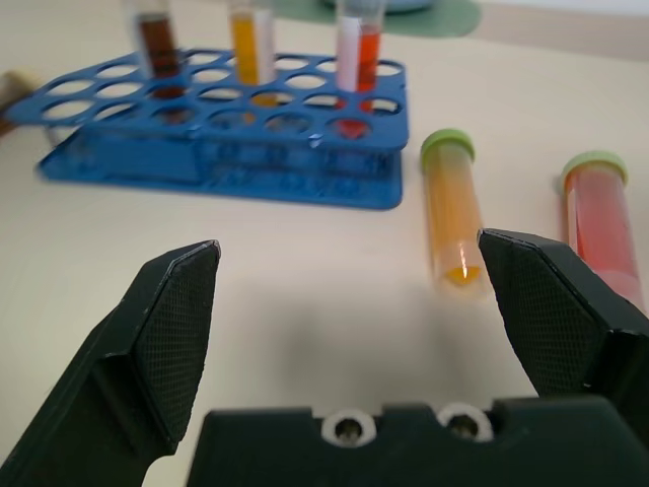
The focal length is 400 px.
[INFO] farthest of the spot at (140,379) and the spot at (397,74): the spot at (397,74)
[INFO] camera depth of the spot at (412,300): 19.9 cm
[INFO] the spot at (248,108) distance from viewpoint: 24.6 cm
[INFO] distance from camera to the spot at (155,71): 28.0 cm
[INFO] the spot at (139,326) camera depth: 6.3 cm
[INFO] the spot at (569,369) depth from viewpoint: 6.8 cm
